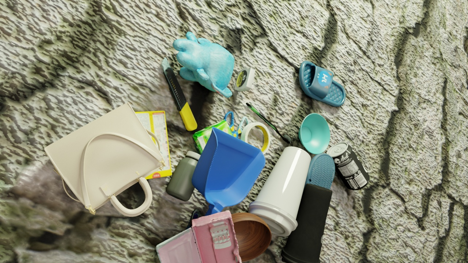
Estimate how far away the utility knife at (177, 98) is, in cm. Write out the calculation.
Edges: (163, 60), (193, 130)
Physical size parallel to the image plane: about 18.5 cm
Size in the image = sqrt((193 - 163)^2 + (130 - 60)^2) = 76 px
Focal length: about 340 px
Distance from the camera = focal length * physical size / size in the image = 340 * 18.5 / 76 = 82.8 cm
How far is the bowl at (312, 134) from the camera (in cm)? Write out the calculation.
Edges: (314, 113), (314, 154)
Physical size parallel to the image plane: about 12.4 cm
Size in the image = 154 - 113 = 41 px
Distance from the camera = focal length * physical size / size in the image = 340 * 12.4 / 41 = 102.8 cm
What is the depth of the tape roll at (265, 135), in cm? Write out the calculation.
Edges: (243, 128), (269, 144)
Physical size parallel to the image plane: about 8.3 cm
Size in the image = sqrt((269 - 243)^2 + (144 - 128)^2) = 31 px
Distance from the camera = focal length * physical size / size in the image = 340 * 8.3 / 31 = 91.0 cm
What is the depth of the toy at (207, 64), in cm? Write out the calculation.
Edges: (172, 45), (233, 71)
Physical size parallel to the image plane: about 15.7 cm
Size in the image = sqrt((233 - 172)^2 + (71 - 45)^2) = 66 px
Distance from the camera = focal length * physical size / size in the image = 340 * 15.7 / 66 = 80.9 cm
